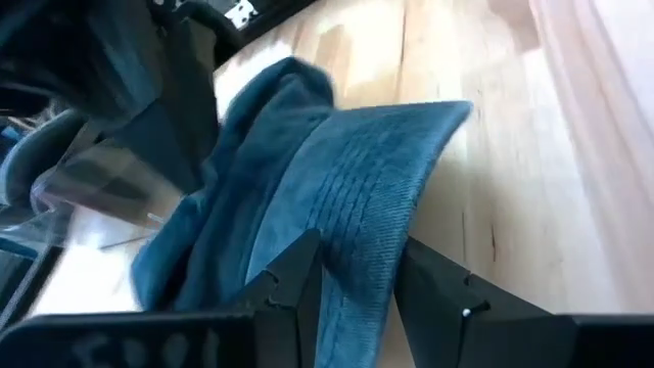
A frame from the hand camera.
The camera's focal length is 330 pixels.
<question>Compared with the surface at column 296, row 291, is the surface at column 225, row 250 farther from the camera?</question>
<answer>yes</answer>
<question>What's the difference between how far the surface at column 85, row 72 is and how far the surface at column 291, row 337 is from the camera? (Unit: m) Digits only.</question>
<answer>0.058</answer>
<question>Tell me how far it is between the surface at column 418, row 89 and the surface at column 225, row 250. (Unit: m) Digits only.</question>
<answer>0.159</answer>
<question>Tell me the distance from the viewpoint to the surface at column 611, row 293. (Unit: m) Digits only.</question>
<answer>0.112</answer>
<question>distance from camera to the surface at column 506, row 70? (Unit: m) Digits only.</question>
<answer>0.185</answer>
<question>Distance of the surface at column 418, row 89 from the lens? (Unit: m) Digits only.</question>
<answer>0.220</answer>
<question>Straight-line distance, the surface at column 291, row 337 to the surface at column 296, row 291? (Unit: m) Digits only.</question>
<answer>0.009</answer>
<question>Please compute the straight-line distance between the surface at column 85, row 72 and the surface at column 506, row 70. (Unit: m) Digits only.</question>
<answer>0.200</answer>
